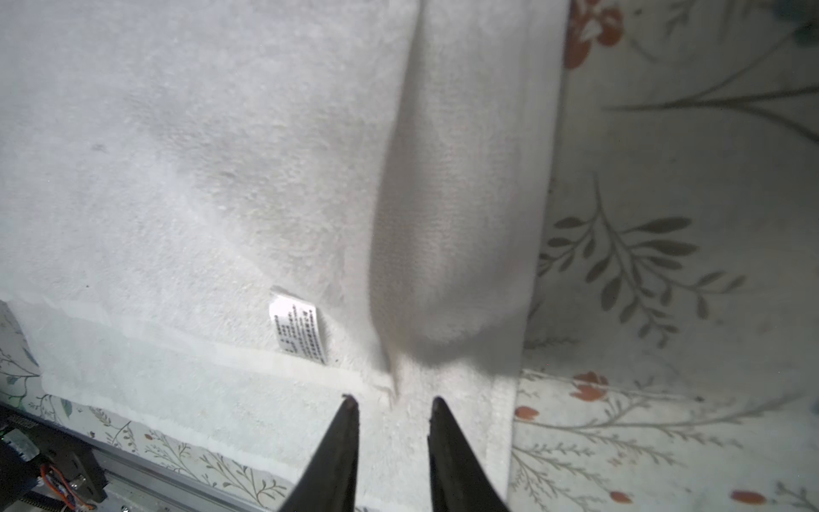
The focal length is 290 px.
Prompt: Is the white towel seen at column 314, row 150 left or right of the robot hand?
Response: left

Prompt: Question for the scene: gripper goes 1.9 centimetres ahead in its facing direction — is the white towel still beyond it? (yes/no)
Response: yes

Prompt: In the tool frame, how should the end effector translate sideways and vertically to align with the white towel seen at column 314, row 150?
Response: left by 2.6 centimetres, then up by 7.2 centimetres

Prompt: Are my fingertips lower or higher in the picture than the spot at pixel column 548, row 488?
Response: higher

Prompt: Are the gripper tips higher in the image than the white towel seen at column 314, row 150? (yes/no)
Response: no

